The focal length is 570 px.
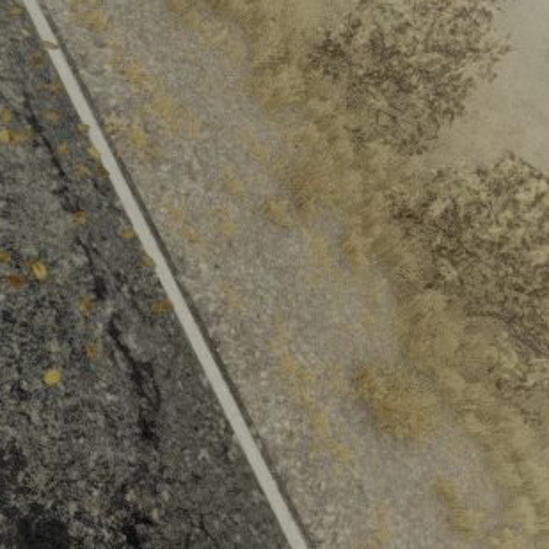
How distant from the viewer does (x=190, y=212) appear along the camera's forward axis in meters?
6.19

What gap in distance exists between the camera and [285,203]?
689 centimetres

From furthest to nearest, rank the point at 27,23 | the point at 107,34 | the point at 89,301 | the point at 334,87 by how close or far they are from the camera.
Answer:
the point at 334,87, the point at 107,34, the point at 27,23, the point at 89,301

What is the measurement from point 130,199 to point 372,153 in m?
4.56

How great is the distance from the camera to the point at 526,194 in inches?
295

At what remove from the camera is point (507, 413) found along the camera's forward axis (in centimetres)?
790

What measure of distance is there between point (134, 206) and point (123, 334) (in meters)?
1.39

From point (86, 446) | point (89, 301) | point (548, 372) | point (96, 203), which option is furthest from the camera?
point (548, 372)

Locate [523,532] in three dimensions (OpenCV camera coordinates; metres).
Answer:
(2.98, 3.16, 7.24)

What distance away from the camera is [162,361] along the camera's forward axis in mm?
5001

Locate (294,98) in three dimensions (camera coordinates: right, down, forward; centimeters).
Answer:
(21, -237, 789)

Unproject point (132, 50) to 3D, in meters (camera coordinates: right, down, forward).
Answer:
(-1.71, -2.63, 6.64)

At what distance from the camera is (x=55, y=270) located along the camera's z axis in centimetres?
465

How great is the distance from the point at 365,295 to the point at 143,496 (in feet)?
13.6

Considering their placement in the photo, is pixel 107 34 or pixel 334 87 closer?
pixel 107 34

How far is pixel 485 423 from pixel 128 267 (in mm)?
5438

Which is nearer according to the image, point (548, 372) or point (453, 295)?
point (548, 372)

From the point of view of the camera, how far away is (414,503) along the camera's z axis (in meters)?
6.59

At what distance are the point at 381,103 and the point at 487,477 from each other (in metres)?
5.13

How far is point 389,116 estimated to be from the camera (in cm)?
878

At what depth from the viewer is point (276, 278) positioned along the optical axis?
6638mm

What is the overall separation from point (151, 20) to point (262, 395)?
480 centimetres

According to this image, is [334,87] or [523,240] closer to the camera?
[523,240]
